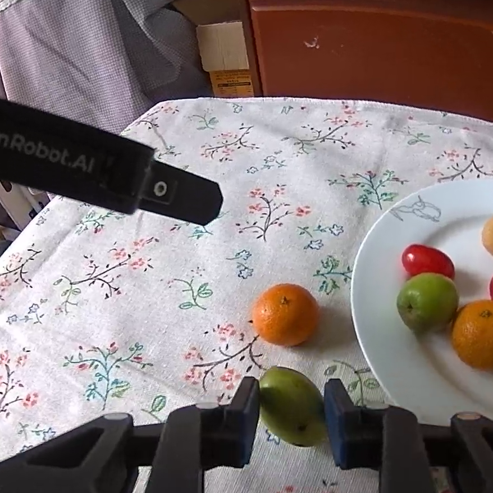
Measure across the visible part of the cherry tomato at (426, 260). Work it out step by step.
Physical size ≈ 2.8 cm
Endpoints: (401, 259), (452, 262)
Size in the image = √((452 - 401)² + (262 - 259)²) = 51 px
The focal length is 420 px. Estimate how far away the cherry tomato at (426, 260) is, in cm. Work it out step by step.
Distance from the camera = focal length · physical size / size in the image = 420 · 2.8 / 51 = 23.1 cm
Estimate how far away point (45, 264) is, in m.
0.28
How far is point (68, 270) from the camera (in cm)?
27.7
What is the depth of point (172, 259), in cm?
27.3
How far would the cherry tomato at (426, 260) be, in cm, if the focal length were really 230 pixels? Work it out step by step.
Distance from the camera = focal length · physical size / size in the image = 230 · 2.8 / 51 = 12.6 cm
